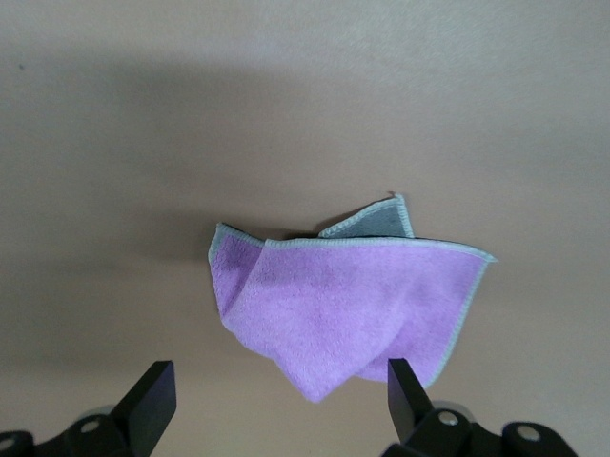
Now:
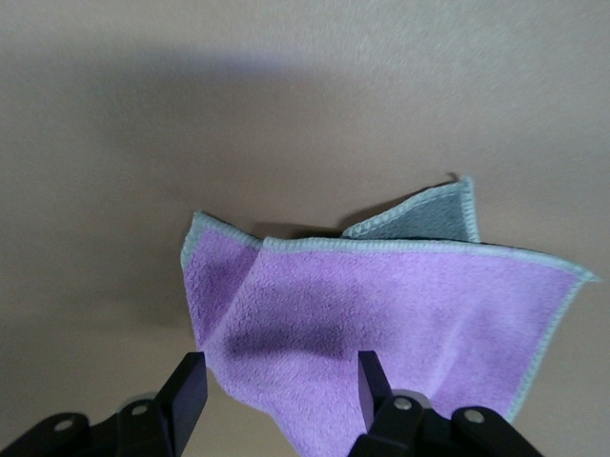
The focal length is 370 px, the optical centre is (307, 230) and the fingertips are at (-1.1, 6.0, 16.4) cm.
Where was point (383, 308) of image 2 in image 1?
[348, 285]
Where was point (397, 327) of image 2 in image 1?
[358, 297]
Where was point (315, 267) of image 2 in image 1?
[300, 258]
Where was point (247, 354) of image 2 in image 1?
[256, 318]
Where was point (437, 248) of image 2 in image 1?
[383, 242]
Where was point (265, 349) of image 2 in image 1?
[268, 314]
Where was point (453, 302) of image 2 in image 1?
[396, 279]
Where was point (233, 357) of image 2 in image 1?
[247, 320]
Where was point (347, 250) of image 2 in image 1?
[321, 246]
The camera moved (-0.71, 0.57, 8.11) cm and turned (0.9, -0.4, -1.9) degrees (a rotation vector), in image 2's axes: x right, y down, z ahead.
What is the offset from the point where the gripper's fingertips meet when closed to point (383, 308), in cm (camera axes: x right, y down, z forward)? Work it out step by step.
Same point in image 1: (348, 285)
Lens distortion: small
With the camera's turn undone = (348, 285) rotated by (-0.9, 0.4, 1.9) degrees = (349, 292)
Disparity in x = 349 − 383 = -34 px
Pixels from centre = 349 − 307 = 42 px
Depth = (focal length × move right − pixels from centre × move ahead) / disparity = (370 × (-0.71) − 42 × 8.11) / (-34) = (-262.7 − 340.62) / (-34) = -603.32 / (-34) = 17.7 cm
Right of the camera = (x − centre x) × depth / focal length = (383 − 307) × 17.7 / 370 = 3.6 cm
Down from the camera = (y − centre y) × depth / focal length = (308 − 230) × 17.7 / 370 = 3.7 cm
From the fingertips = (right, down, depth) − fingertips = (3.6, 3.7, 17.7) − (-1.1, 6.0, 16.4) = (4.7, -2.3, 1.3) cm
If I closed now, would that point be between the fingertips? no
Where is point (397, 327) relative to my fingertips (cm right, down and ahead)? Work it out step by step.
Same point in image 1: (358, 297)
Lens distortion: small
With the camera's turn undone = (358, 297) rotated by (-0.9, 0.4, 1.9) degrees = (358, 305)
Disparity in x = 358 − 397 = -39 px
Pixels from centre = 358 − 307 = 51 px
Depth = (focal length × move right − pixels from centre × move ahead) / disparity = (370 × (-0.71) − 51 × 8.11) / (-39) = (-262.7 − 413.61) / (-39) = -676.31 / (-39) = 17.3 cm
Right of the camera = (x − centre x) × depth / focal length = (397 − 307) × 17.3 / 370 = 4.2 cm
Down from the camera = (y − centre y) × depth / focal length = (327 − 230) × 17.3 / 370 = 4.5 cm
From the fingertips = (right, down, depth) − fingertips = (4.2, 4.5, 17.3) − (-1.1, 6.0, 16.4) = (5.3, -1.5, 0.9) cm
If I closed now, would that point be between the fingertips? no
